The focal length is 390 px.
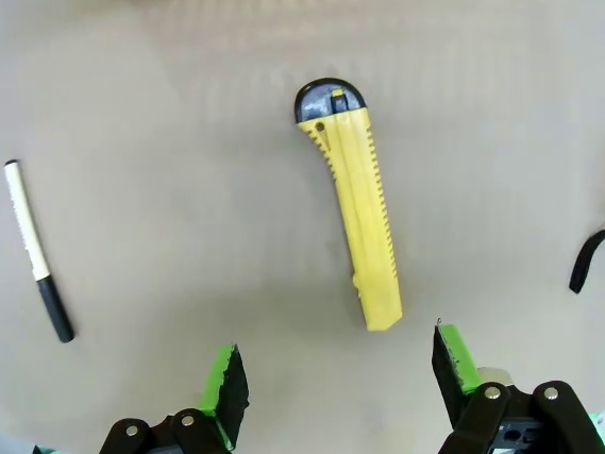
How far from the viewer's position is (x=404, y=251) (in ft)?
0.711

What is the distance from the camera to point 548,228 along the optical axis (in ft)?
0.684

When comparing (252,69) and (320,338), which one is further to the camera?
(320,338)

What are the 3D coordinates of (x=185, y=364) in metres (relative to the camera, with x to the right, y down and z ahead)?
(-0.079, 0.093, 0.241)

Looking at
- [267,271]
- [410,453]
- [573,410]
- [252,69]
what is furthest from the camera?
[410,453]

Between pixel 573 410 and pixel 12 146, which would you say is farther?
pixel 12 146

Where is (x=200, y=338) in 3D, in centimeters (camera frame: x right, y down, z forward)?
(-6.6, 7.2, 23.6)

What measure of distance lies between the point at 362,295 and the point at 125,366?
17.5cm

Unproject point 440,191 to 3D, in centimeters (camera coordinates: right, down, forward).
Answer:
(7.8, -2.0, 20.8)

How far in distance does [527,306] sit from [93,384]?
12.66 inches

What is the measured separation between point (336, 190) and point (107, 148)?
0.464 ft

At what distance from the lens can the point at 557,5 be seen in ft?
0.584

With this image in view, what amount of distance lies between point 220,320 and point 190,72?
0.150m

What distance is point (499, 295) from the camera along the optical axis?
0.719 ft

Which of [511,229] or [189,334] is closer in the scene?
[511,229]

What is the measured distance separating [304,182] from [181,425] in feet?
0.486

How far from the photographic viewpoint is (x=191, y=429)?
0.293 feet

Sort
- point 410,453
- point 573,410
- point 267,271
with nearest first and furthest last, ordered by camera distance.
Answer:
point 573,410 < point 267,271 < point 410,453

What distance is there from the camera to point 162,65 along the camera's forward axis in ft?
0.662

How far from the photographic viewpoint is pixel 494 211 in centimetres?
20.9

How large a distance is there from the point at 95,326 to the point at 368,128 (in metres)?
0.224

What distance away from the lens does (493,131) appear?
199 mm

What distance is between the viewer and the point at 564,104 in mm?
192
